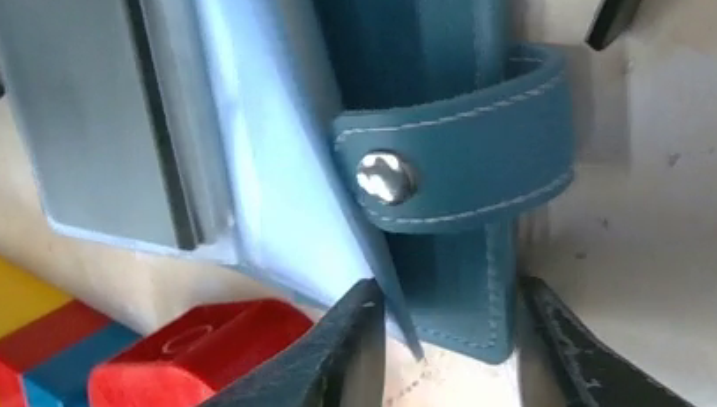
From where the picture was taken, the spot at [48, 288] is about 272 mm away.
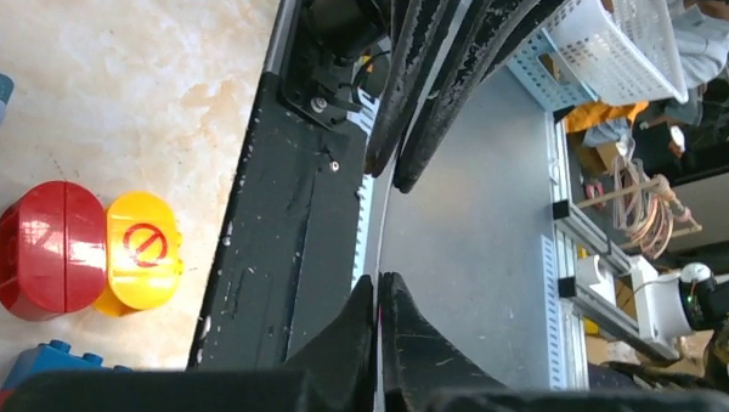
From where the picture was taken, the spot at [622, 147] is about 3169 mm away.
